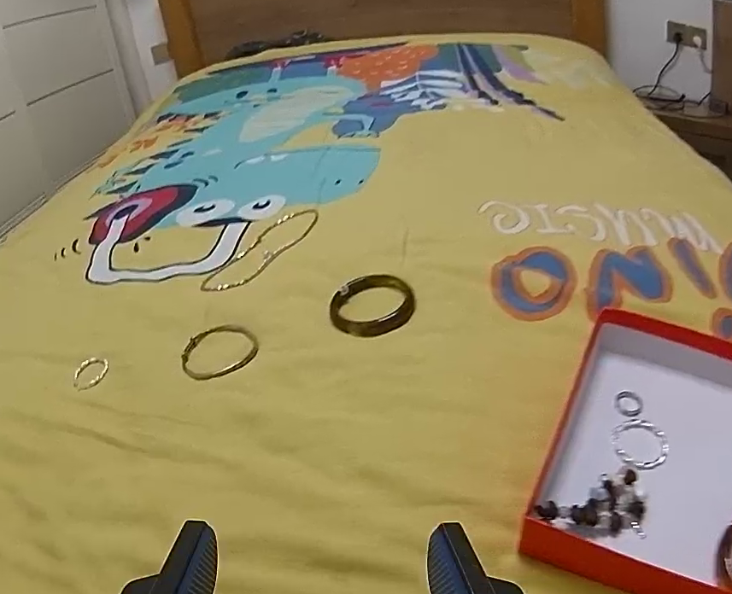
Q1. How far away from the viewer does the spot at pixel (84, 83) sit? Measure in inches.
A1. 64.7

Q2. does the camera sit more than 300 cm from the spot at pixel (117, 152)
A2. no

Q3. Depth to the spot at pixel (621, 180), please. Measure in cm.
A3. 68.7

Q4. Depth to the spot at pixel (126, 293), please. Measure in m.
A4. 0.563

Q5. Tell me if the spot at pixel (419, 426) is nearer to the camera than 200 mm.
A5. no

